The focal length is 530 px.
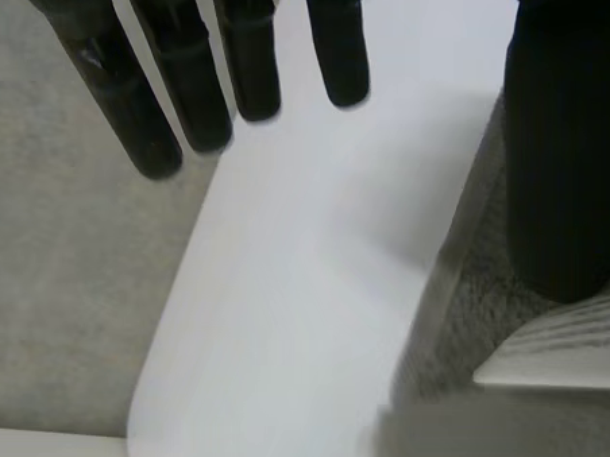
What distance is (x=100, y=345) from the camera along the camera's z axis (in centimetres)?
57.7

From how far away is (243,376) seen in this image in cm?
37.4

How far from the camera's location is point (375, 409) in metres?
0.242

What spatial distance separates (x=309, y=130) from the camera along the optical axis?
39.8cm

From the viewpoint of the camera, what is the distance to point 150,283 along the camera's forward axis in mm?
580

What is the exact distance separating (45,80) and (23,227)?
140mm

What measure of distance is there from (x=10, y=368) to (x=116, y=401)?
11.4 centimetres

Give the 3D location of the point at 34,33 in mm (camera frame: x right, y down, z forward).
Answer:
(-238, -173, 480)

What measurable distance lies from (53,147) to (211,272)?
7.51 inches

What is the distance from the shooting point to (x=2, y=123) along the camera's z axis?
1.602ft

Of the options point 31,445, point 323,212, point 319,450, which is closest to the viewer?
point 319,450

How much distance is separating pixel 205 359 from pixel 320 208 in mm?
181

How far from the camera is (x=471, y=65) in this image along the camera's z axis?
25.4cm

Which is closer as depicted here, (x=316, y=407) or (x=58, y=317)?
(x=316, y=407)

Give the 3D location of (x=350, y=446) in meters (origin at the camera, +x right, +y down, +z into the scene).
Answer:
(0.022, 0.105, 0.250)

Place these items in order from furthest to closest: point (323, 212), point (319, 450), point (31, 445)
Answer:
point (31, 445) → point (323, 212) → point (319, 450)

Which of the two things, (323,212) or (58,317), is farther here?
(58,317)

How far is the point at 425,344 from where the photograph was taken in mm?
225

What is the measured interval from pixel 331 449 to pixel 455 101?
0.184 m

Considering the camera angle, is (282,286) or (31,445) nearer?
(282,286)

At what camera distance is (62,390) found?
1.882 feet

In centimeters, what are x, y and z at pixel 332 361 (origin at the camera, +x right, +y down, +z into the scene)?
(1.5, 7.2, 28.4)

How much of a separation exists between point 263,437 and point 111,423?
0.345m
